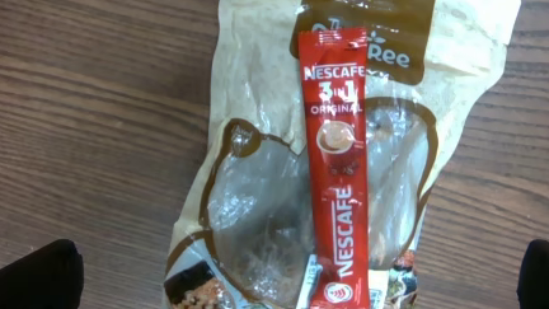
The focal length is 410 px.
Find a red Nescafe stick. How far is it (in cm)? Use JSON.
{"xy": [338, 193], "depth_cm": 20.7}
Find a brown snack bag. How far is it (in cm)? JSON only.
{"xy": [254, 143], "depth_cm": 22.4}
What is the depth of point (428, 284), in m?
0.254
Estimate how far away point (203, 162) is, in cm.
24.8
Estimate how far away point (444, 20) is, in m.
0.218
